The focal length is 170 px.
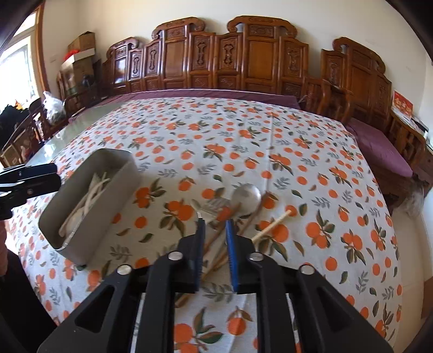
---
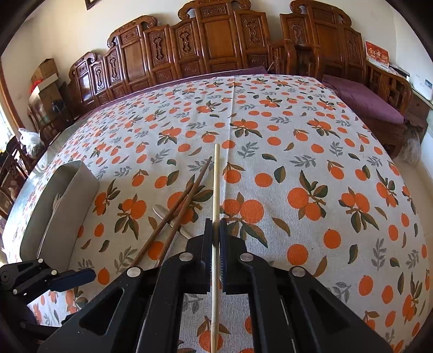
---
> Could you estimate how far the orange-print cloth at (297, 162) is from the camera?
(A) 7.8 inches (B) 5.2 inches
A
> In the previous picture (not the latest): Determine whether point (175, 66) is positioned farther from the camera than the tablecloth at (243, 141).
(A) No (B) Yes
B
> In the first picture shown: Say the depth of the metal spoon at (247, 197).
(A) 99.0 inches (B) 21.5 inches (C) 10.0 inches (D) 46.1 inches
C
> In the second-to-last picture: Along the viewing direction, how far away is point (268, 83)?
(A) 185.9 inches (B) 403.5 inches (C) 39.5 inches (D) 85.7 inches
C
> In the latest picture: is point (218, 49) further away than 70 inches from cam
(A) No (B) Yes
A
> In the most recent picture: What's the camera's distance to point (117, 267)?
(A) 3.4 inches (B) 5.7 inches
B
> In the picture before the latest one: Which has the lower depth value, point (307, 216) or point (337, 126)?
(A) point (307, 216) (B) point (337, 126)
A
